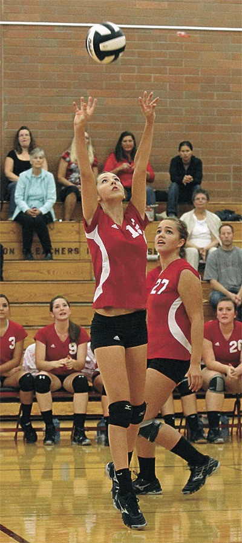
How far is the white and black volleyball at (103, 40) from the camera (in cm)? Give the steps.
Edges: (105, 22), (106, 64)
Physical size ≈ 24.4 cm
Size in pixels = √((106 − 105)² + (64 − 22)²) = 42 px
Focal length ≈ 1550 px
Distance from the camera = focal length × physical size / size in pixels = 1550 × 24.4 / 42 = 900.5 cm
